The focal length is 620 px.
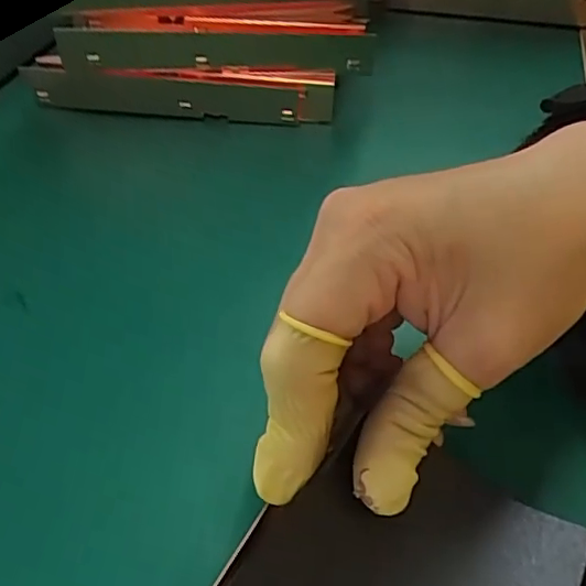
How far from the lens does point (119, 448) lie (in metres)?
0.509

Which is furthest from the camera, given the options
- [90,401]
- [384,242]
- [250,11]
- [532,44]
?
[90,401]

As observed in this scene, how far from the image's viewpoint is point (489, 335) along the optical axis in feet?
0.510

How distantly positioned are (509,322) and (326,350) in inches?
1.88

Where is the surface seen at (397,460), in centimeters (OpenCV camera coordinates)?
(2.8, 4.5, 16.7)

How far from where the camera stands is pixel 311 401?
0.148 m

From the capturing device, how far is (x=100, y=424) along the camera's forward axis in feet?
1.653

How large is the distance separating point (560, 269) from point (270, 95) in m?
0.220

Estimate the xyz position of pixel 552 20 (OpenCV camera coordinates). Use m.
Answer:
(0.185, -0.194, 0.438)

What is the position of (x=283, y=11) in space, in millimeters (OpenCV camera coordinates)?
(-5, -148, 325)

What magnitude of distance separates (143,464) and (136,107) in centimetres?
29.9

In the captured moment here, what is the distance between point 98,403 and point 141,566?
0.466ft

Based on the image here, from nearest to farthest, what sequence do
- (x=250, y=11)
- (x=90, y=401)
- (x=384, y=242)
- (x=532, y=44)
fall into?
(x=384, y=242), (x=250, y=11), (x=532, y=44), (x=90, y=401)

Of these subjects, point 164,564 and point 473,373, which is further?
point 164,564

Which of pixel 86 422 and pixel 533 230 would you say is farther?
pixel 86 422

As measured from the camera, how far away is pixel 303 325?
0.146 metres

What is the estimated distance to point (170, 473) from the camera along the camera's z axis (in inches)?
20.14

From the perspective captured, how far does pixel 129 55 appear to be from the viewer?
0.327 metres

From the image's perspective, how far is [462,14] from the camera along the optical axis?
451 millimetres

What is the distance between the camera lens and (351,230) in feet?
0.491

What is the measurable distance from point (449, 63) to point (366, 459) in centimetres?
36.9

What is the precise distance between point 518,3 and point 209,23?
0.235 m

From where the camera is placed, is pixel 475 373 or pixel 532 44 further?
pixel 532 44
